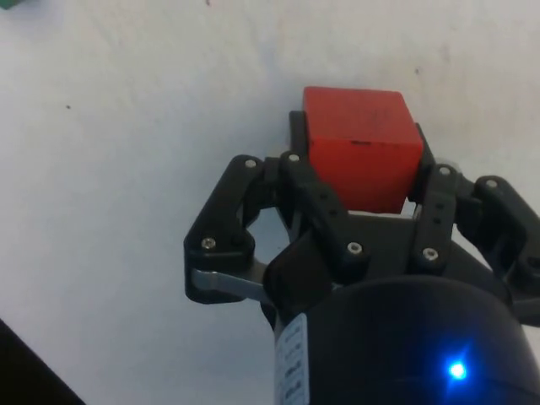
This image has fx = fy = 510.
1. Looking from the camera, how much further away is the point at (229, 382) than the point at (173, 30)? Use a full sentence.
Relative to the camera, the point at (229, 382) is deeper than the point at (173, 30) by 18.4 cm.
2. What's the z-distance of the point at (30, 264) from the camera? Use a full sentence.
The point at (30, 264) lies at roughly 40.3 cm from the camera.
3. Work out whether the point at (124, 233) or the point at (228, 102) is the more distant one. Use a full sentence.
Checking the point at (124, 233) against the point at (228, 102), the farther from the camera turns out to be the point at (124, 233).
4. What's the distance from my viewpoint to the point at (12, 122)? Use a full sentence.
In this image, the depth of the point at (12, 122) is roughly 33.2 cm.
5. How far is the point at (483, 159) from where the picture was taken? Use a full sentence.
The z-distance from the camera to the point at (483, 159) is 32.6 cm.
